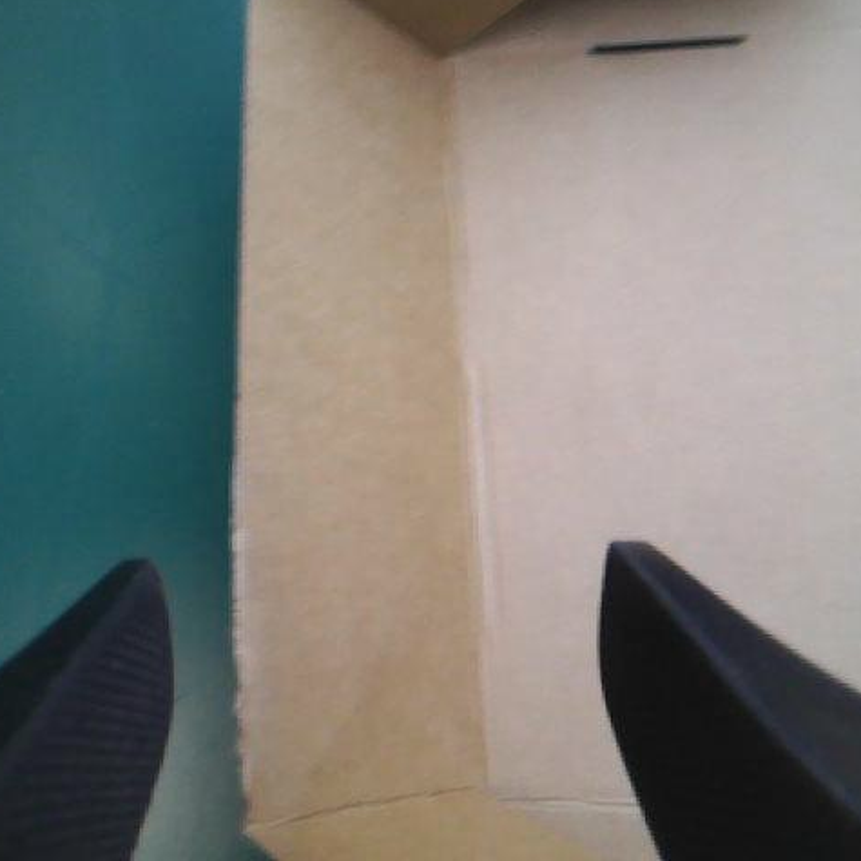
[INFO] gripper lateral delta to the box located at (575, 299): right by 75 mm
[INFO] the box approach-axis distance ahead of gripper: 219 mm
